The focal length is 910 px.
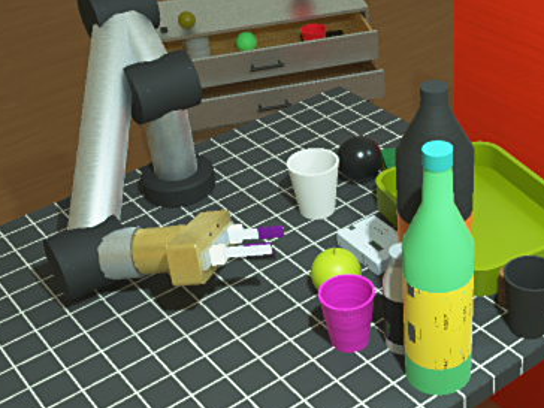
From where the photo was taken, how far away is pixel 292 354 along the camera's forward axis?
1.093 m

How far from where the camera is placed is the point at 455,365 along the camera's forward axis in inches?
38.88

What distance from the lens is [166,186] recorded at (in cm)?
137.6

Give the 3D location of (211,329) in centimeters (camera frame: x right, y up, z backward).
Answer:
(-7.6, -15.8, -114.8)

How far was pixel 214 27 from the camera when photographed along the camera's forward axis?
292.5 centimetres

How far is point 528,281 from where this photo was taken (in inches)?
42.49

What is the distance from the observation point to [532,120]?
1.703 meters

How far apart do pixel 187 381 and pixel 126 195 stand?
0.439 meters

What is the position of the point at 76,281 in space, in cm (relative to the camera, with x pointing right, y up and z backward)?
(-24.4, -9.8, -116.4)

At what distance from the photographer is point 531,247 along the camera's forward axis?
1208mm

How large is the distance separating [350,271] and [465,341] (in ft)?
0.680

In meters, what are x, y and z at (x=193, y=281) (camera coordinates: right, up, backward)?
(-0.094, -0.094, -1.103)

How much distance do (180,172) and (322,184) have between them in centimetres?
23.0

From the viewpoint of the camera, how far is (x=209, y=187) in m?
1.400

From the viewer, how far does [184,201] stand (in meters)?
1.379
